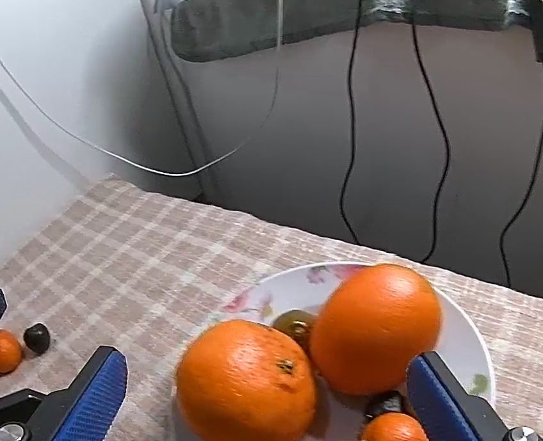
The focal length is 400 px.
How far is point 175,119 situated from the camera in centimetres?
60.0

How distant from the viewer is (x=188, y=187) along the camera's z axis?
25.83 inches

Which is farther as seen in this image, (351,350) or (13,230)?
(13,230)

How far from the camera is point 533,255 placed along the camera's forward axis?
13.99 inches

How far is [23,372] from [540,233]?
19.99 inches

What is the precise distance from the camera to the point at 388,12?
306mm

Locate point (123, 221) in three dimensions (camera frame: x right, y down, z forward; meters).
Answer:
(-0.165, -0.001, 0.421)

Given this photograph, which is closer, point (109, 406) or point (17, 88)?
point (109, 406)

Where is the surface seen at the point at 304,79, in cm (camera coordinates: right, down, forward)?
(3.7, -15.6, 41.8)

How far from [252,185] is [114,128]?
219 mm

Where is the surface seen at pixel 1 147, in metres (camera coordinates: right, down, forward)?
(-0.319, -0.093, 0.385)

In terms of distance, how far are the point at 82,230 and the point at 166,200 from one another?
10.9cm

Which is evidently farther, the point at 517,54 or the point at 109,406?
the point at 517,54

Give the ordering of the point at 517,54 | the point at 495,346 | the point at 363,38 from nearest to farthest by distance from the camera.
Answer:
the point at 495,346 → the point at 517,54 → the point at 363,38

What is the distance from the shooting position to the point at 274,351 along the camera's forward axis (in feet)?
0.608

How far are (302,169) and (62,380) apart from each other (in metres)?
0.368

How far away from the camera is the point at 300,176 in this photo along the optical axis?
51.1cm

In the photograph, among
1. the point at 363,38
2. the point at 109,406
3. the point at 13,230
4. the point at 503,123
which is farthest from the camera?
the point at 13,230

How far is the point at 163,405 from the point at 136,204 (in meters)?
0.264

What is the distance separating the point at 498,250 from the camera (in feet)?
1.245

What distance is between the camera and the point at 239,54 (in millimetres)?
444

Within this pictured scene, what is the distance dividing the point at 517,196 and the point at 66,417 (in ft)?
1.298

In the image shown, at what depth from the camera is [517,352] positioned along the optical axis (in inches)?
8.31
